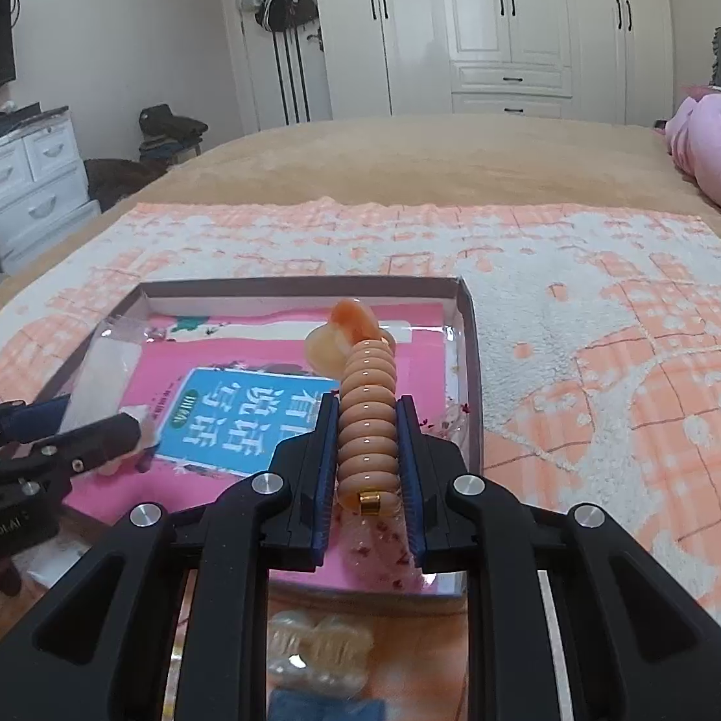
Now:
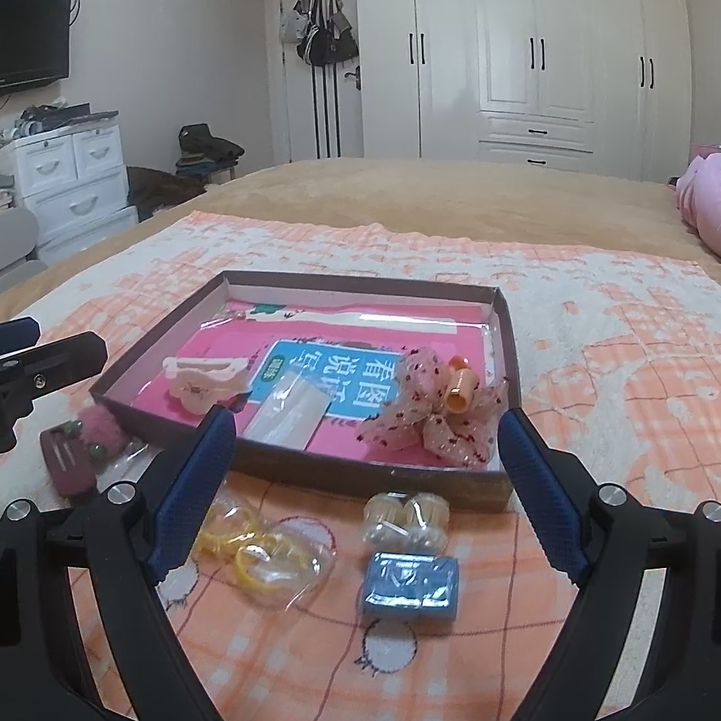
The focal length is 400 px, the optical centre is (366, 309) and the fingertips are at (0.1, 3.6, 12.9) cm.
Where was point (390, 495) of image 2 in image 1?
[293, 616]
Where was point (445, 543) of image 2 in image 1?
[364, 681]
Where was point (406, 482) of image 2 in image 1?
[318, 599]
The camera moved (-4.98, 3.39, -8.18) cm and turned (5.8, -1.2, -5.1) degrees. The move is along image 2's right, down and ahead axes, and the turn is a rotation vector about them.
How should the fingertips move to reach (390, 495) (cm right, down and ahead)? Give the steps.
Match in image 1: (293, 616)
Lens distortion: too large to triangulate
Estimated depth ~ 19.4 cm
Right of the camera ~ 1.2 cm
Down from the camera ~ 9.8 cm
Offset = (right, down, depth) - fingertips = (1.2, 9.8, 19.4) - (0.1, 3.6, 12.9) = (1.1, 6.2, 6.5) cm
Between the fingers? no
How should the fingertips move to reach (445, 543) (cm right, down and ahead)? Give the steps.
Match in image 1: (364, 681)
Lens distortion: too large to triangulate
Estimated depth ~ 16.6 cm
Right of the camera ~ 3.8 cm
Down from the camera ~ 11.3 cm
Offset = (right, down, depth) - fingertips = (3.8, 11.3, 16.6) - (0.1, 3.6, 12.9) = (3.7, 7.7, 3.7) cm
Between the fingers? no
